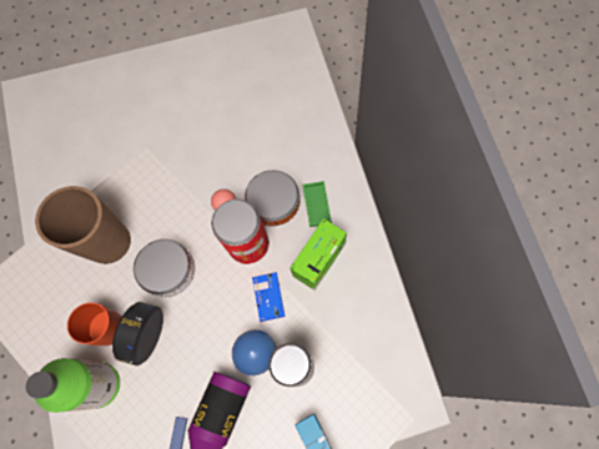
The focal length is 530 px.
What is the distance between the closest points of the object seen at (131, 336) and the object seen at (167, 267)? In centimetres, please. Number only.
1.7

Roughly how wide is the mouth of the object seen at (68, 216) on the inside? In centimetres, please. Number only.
7.7

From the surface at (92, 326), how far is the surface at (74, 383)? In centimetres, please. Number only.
15.2

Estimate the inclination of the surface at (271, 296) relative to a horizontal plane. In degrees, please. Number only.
0

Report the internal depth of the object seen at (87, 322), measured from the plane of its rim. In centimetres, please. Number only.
6.4

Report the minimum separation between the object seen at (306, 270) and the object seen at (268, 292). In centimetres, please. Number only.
2.2

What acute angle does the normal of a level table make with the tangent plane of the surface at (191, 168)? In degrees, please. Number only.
90

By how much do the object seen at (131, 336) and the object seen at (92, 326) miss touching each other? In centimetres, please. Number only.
1.7

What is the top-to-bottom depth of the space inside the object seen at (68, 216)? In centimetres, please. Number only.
12.8

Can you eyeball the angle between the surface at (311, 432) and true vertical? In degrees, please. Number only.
90

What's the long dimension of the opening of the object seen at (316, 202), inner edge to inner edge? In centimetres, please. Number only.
6.4

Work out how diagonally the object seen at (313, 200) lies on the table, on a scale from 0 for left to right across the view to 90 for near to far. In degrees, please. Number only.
81

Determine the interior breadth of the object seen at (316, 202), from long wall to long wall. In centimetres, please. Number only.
3.0

